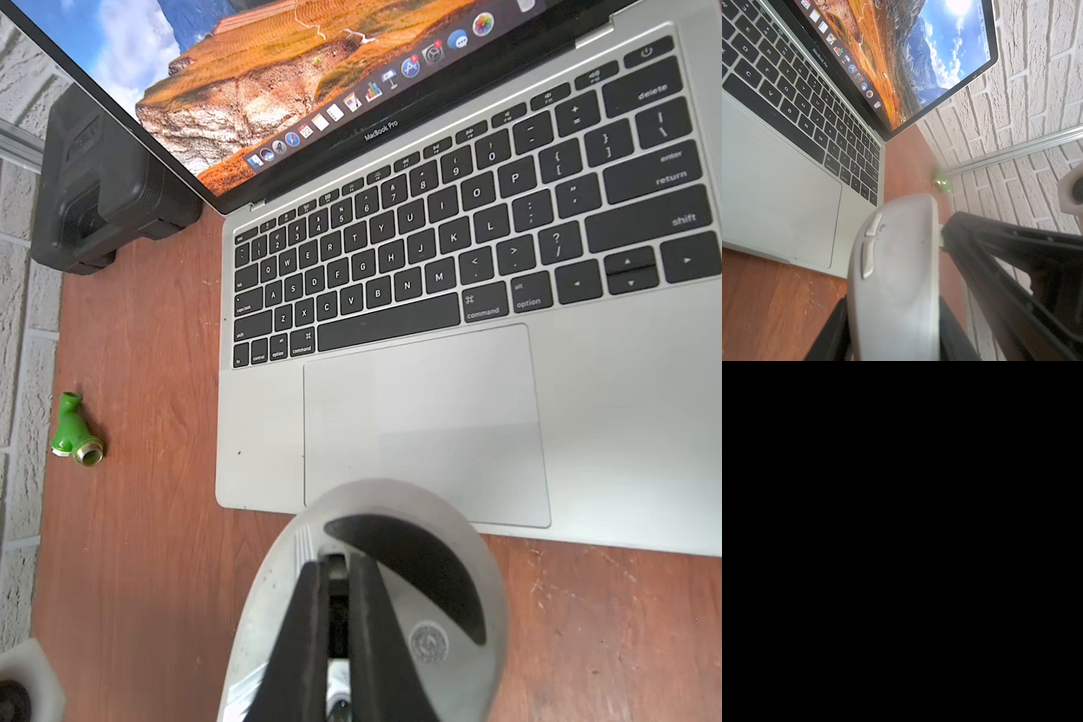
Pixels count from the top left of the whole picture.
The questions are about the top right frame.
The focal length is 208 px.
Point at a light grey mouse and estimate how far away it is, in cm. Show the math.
Position in the image: (898, 267)
Opposite edges: (847, 279), (939, 279)
Size in pixels = 939 − 847 = 92 px
Actual size ≈ 3.3 cm
Depth = focal length × actual size / size in pixels = 208 × 3.3 / 92 = 7.5 cm
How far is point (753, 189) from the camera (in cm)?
15.0
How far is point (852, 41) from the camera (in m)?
0.253
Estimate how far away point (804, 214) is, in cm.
18.2
